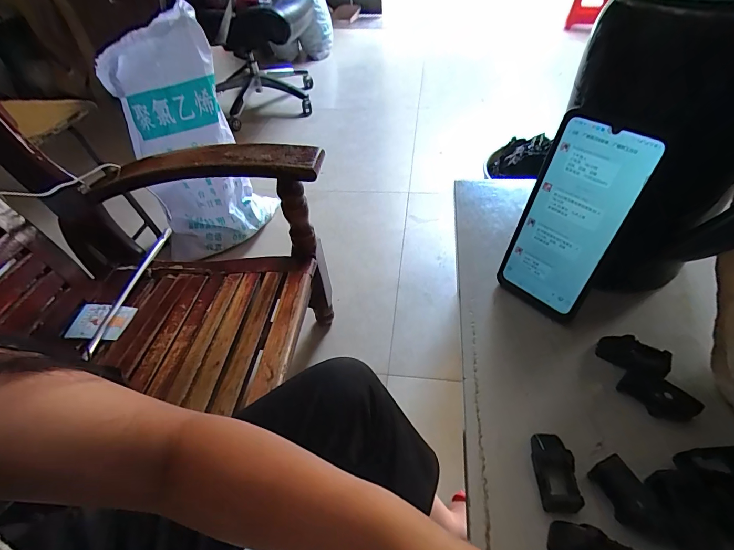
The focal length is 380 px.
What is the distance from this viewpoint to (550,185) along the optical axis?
1.052 ft

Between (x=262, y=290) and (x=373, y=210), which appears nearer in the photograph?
(x=262, y=290)

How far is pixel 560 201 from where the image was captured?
0.319 m

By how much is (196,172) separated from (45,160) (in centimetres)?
35.6

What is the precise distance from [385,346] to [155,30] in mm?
1079

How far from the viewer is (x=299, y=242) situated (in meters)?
0.826

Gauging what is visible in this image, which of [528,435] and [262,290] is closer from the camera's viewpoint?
[528,435]

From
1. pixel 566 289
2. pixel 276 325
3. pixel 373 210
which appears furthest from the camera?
pixel 373 210

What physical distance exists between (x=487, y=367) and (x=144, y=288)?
82.0 centimetres

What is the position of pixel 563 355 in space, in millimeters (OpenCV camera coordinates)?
(170, 70, 331)

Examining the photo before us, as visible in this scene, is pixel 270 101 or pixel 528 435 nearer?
pixel 528 435

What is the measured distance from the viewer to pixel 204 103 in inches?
44.26

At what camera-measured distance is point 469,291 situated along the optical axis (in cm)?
38.6

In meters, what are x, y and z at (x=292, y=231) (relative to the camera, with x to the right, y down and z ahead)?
(-0.156, -0.092, 0.806)

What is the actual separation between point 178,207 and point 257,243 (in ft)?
0.906

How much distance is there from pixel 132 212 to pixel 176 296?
0.665 meters

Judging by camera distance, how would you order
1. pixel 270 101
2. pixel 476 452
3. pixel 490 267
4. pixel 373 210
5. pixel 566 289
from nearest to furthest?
pixel 476 452 → pixel 566 289 → pixel 490 267 → pixel 373 210 → pixel 270 101

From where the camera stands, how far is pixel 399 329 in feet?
3.455

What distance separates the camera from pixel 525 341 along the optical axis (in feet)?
1.127

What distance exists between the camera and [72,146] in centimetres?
116.0

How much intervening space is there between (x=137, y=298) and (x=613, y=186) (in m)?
0.909

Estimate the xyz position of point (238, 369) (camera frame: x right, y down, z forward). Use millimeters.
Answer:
(-217, 160, 648)

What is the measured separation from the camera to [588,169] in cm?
29.7
